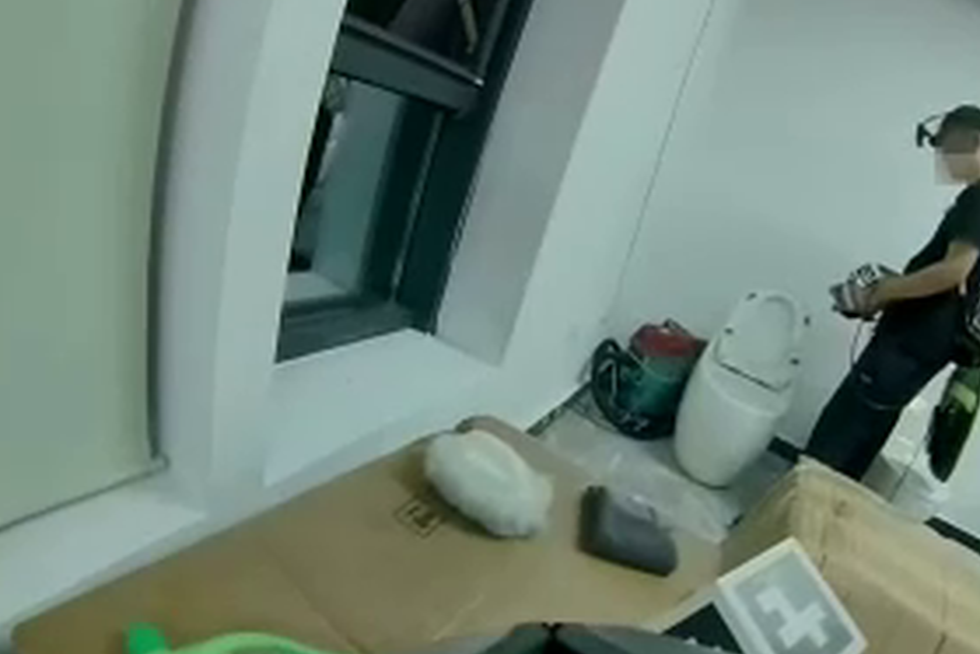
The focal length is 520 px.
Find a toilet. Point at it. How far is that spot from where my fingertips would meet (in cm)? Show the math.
Where the fingertips would meet: at (599, 618), depth ≈ 11.0 cm
Toilet: at (747, 375), depth ≈ 228.4 cm
Forward = object depth − fingertip depth = 228.4 − 11.0 = 217.4 cm
Right of the fingertips ≈ 81.5 cm
Down from the fingertips ≈ -5.4 cm
Straight-line distance = √(forward² + right² + down²) = √(217.4² + 81.5² + (-5.4)²) = 232.2 cm
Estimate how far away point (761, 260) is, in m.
2.515
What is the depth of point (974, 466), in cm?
235.9
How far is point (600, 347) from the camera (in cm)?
258.1
